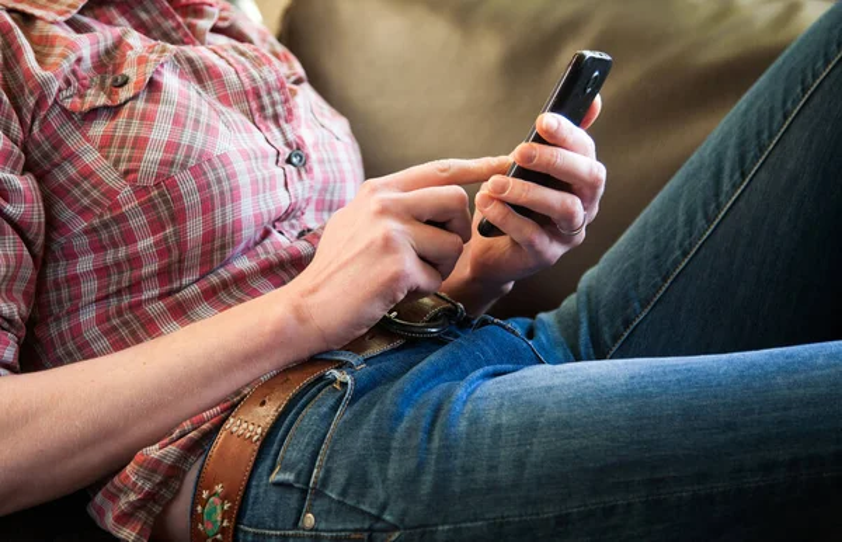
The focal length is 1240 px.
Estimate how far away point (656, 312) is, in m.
0.903
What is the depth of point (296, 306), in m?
0.794
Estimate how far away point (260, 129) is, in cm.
92.7
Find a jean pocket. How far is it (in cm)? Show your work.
Location: (313, 434)
Edges: (302, 516), (343, 369)
Size in the image = sqrt((343 - 302)^2 + (516 - 369)^2) = 153 px
Actual size: about 9.1 cm
Distance from the camera = focal length * actual size / size in the image = 1240 * 9.1 / 153 = 73.8 cm
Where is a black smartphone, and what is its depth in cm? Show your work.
Location: (569, 107)
Edges: (496, 236), (598, 52)
Size in the image = sqrt((598 - 496)^2 + (236 - 52)^2) = 210 px
Actual size: about 13.7 cm
Distance from the camera = focal length * actual size / size in the image = 1240 * 13.7 / 210 = 80.9 cm
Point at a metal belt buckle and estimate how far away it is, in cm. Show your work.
Location: (428, 323)
Edges: (383, 327), (463, 312)
Size in the image = sqrt((463 - 383)^2 + (327 - 312)^2) = 81 px
Actual size: about 5.6 cm
Distance from the camera = focal length * actual size / size in the image = 1240 * 5.6 / 81 = 85.7 cm
